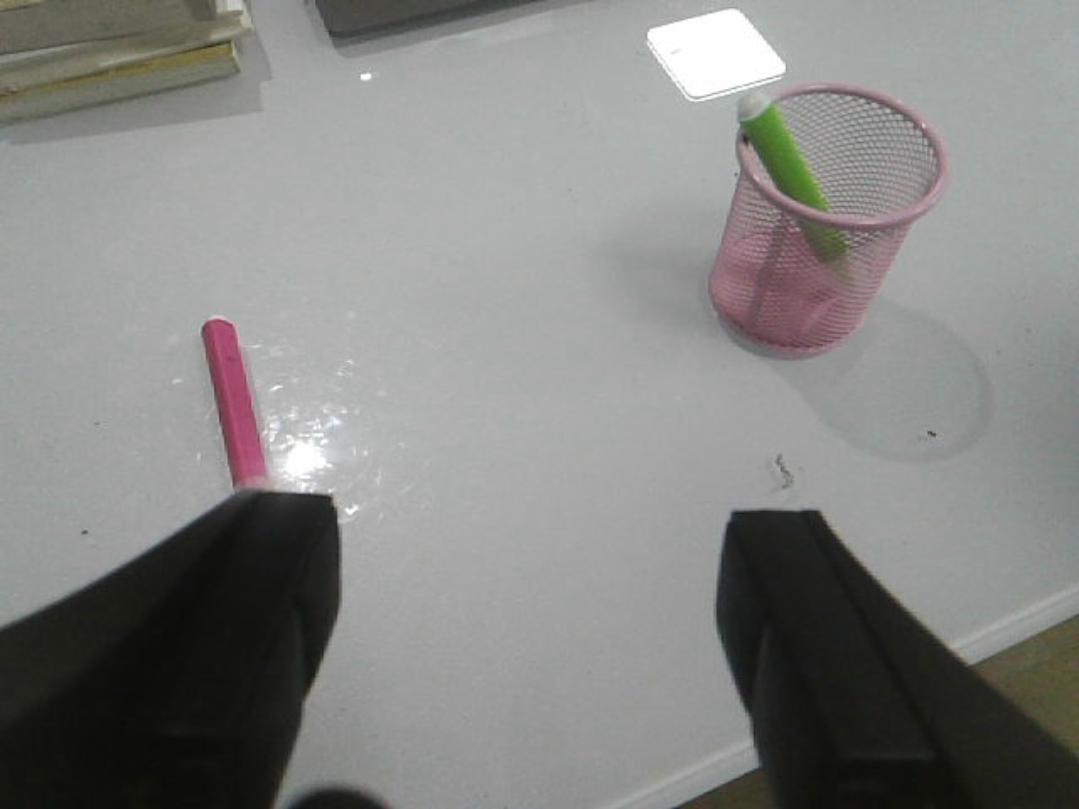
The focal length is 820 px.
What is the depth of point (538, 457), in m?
0.388
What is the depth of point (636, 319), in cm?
43.2
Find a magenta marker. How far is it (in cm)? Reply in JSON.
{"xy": [220, 332], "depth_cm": 40.9}
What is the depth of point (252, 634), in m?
0.084
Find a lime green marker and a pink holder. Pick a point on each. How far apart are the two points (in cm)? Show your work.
Lime green marker: at (762, 122), depth: about 34.7 cm
Pink holder: at (879, 160), depth: about 38.7 cm
Difference across the image: about 6.5 cm
Depth difference = 38.7 - 34.7 = 4.0 cm
Straight-line distance = sqrt(difference across the image^2 + depth difference^2) = sqrt(6.5^2 + 4.0^2) = 7.6 cm
